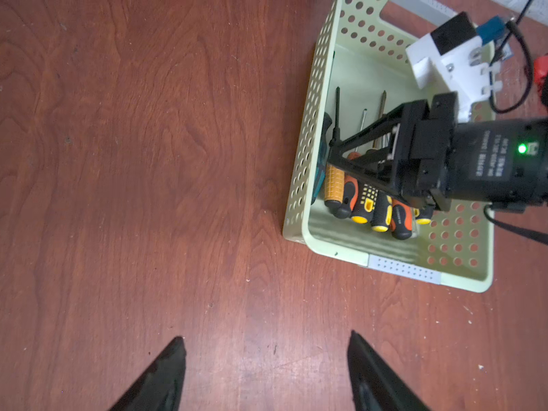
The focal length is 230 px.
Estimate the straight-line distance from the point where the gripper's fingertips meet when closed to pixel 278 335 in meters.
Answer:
0.177

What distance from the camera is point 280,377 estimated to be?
24.5 cm

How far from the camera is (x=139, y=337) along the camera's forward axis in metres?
0.217

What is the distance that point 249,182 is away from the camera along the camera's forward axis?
269mm

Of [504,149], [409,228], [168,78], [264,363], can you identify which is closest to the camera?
[504,149]

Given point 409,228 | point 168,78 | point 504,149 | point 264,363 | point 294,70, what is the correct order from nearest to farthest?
1. point 504,149
2. point 264,363
3. point 168,78
4. point 409,228
5. point 294,70

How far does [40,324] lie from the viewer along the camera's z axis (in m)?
0.199

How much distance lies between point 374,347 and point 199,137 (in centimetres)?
31.2

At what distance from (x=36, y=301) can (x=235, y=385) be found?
200 mm

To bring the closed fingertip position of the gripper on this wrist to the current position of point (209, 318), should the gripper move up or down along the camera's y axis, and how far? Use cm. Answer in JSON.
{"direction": "down", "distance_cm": 5.7}

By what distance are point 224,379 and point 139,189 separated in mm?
202

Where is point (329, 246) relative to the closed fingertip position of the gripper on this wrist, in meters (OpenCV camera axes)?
(0.049, -0.021, 0.099)

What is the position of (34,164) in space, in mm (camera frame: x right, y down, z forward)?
(-230, -37, 216)

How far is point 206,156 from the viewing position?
0.260 metres

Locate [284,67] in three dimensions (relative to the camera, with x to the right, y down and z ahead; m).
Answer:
(0.013, -0.168, 0.305)

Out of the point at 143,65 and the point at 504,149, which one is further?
the point at 143,65

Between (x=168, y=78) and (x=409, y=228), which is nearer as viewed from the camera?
(x=168, y=78)

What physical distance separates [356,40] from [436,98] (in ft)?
0.628

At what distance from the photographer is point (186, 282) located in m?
0.235

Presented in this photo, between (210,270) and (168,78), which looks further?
(168,78)

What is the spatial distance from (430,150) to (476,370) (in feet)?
1.044

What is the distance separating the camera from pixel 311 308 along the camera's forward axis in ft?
0.871

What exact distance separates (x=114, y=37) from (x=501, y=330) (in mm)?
612

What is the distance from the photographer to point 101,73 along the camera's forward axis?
245 millimetres

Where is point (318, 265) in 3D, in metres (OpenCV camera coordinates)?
(0.052, 0.067, 0.275)

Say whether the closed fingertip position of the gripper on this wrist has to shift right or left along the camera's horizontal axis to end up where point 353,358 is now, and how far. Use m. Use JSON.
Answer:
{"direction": "right", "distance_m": 0.032}

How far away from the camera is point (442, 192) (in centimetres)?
18.4
